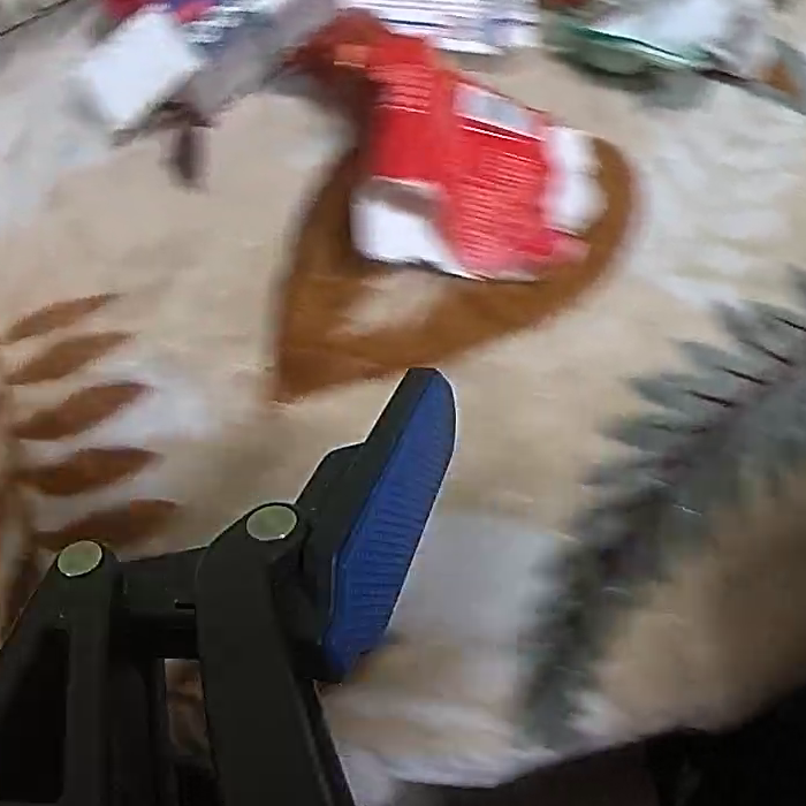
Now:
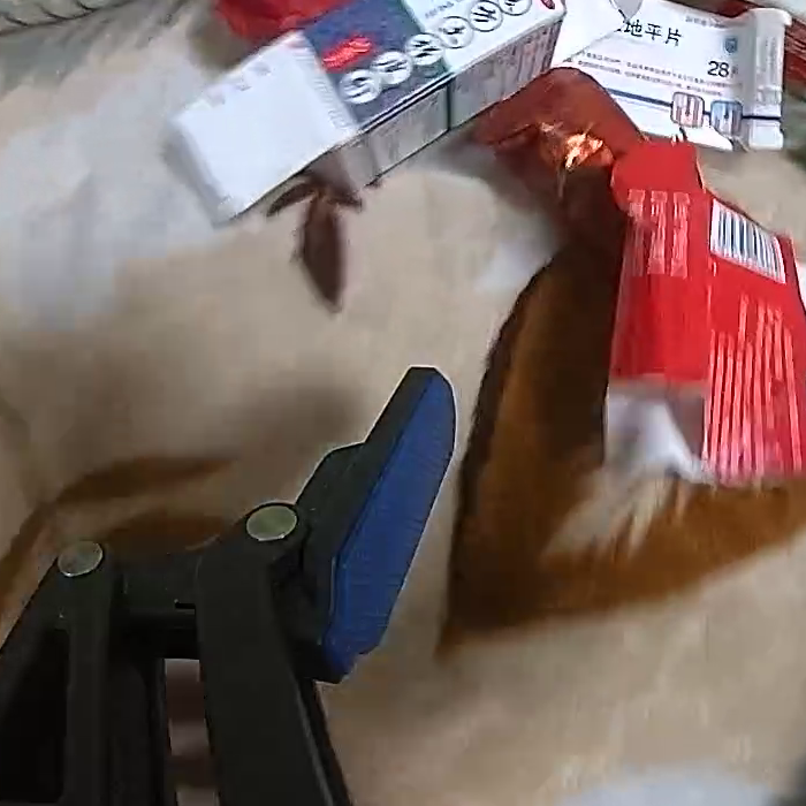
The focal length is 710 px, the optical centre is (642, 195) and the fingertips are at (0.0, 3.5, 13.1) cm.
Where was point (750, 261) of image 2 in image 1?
[501, 126]
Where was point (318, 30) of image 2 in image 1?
out of view
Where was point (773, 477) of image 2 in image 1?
[519, 273]
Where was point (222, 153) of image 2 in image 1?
[111, 90]
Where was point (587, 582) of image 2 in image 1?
[372, 353]
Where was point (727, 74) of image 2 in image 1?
out of view
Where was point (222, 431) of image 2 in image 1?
[113, 278]
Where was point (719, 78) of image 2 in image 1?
[481, 1]
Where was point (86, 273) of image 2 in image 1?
[19, 195]
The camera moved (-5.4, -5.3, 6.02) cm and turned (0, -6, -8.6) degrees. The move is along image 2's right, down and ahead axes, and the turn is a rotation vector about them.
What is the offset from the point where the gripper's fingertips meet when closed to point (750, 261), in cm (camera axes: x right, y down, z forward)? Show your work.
Match in image 1: (501, 126)
Lens distortion: small
Without the rotation = (501, 126) rotated by (0, 6, 8.6) degrees = (588, 112)
Shift in x = 588 - 750 = -162 px
Pixels from centre = 588 - 642 = -54 px
Depth = (focal length · move right - pixels from centre · move ahead) / shift = (710 · (-5.4) - (-54) · 6.02) / (-162) = (-3834 - (-325.08)) / (-162) = -3508.92 / (-162) = 21.7 cm
Right of the camera = (x - centre x) · depth / focal length = (750 - 642) · 21.7 / 710 = 3.3 cm
Down from the camera = (y - centre y) · depth / focal length = (261 - 195) · 21.7 / 710 = 2.0 cm
From the fingertips = (right, down, depth) - fingertips = (3.3, 2.0, 21.7) - (0.0, 3.5, 13.1) = (3.3, -1.5, 8.6) cm
Would closing now pinch that exact spot? no
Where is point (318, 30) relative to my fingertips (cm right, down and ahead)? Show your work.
Match in image 1: out of view, so can't triangulate
Depth ≈ 17.0 cm
Right of the camera ≈ -8.6 cm
Down from the camera ≈ -4.4 cm
From the fingertips = (right, down, depth) - fingertips = (-8.6, -4.4, 17.0) - (0.0, 3.5, 13.1) = (-8.6, -7.9, 3.9) cm
Would closing now pinch that exact spot? no
